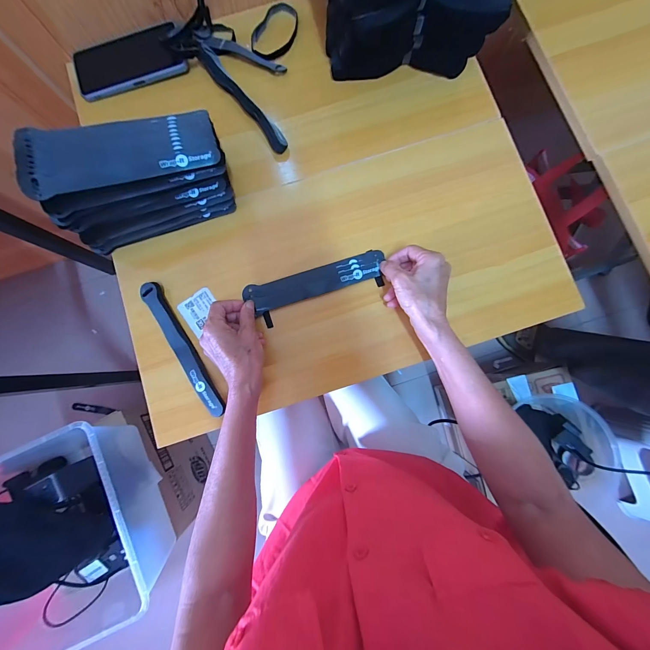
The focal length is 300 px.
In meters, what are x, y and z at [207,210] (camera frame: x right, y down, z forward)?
(-0.163, -0.159, 0.409)

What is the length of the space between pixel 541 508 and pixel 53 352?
4.608 ft

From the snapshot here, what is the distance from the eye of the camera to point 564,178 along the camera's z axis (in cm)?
65.6

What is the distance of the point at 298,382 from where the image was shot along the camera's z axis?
0.392 meters

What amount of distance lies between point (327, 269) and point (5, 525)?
1.949ft

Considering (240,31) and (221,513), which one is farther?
(240,31)

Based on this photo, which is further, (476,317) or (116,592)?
(116,592)

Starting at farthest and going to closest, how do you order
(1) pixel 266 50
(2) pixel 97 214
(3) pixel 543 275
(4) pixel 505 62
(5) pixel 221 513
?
(4) pixel 505 62 > (1) pixel 266 50 > (3) pixel 543 275 > (2) pixel 97 214 > (5) pixel 221 513

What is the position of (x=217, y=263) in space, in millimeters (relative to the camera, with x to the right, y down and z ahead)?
(-153, -88, 423)

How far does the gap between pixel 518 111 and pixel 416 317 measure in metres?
0.767

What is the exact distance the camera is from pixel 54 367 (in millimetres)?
1059

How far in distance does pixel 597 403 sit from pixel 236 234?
1.092m

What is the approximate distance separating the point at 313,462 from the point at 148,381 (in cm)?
27.6

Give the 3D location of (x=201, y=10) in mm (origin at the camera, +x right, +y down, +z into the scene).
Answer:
(-170, -433, 409)

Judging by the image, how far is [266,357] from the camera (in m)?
0.396

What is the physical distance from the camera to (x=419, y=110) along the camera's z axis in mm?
481

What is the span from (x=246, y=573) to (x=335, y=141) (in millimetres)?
606

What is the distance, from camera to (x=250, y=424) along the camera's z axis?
33.2 centimetres

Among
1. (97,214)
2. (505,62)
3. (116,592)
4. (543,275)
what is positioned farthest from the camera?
(505,62)

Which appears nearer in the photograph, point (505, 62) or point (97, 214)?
point (97, 214)

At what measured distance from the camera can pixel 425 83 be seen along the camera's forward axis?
1.502ft

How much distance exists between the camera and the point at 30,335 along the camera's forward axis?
98.7 cm

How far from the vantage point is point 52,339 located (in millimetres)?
1043
